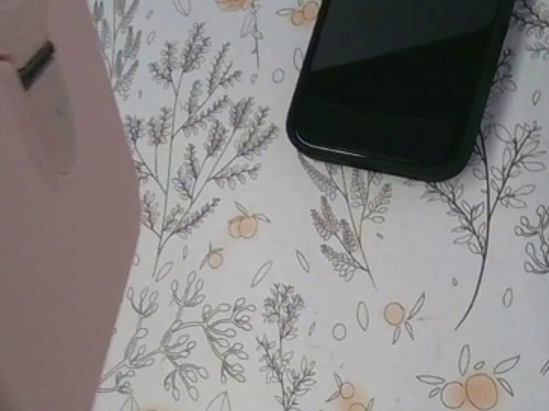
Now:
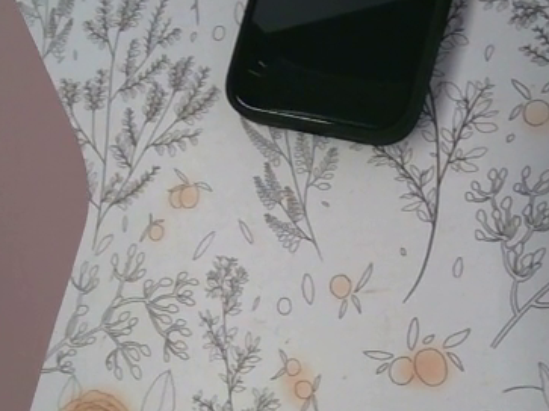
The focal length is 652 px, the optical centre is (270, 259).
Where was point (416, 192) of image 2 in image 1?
[467, 226]
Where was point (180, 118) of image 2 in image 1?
[240, 154]
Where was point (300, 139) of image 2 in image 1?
[355, 175]
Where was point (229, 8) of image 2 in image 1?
[288, 53]
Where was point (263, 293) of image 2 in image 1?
[319, 319]
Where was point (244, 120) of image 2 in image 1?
[302, 156]
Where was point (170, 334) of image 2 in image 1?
[227, 357]
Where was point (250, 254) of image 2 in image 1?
[306, 282]
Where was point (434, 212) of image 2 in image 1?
[485, 245]
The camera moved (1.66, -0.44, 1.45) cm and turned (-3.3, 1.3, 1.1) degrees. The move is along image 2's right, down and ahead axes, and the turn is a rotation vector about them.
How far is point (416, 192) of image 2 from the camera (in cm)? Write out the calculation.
In image 1: (467, 226)
Lens distortion: small
Corrected for the turn = (467, 226) rotated by (3.3, -1.3, -1.1) degrees = (451, 185)
Shift in x = 451 - 416 = 35 px
Pixels from centre = 451 - 270 = 181 px
Depth = (focal length * move right - pixels from centre * move ahead) / shift = (652 * 1.66 - 181 * 1.45) / 35 = (1082.32 - 262.45) / 35 = 819.87 / 35 = 23.4 cm
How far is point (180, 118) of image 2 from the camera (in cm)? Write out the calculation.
In image 1: (240, 154)
Lens distortion: small
Corrected for the turn = (240, 154) rotated by (3.3, -1.3, -1.1) degrees = (222, 116)
Shift in x = 222 - 180 = 42 px
Pixels from centre = 222 - 270 = -48 px
Depth = (focal length * move right - pixels from centre * move ahead) / shift = (652 * 1.66 - (-48) * 1.45) / 42 = (1082.32 - (-69.6)) / 42 = 1151.92 / 42 = 27.4 cm
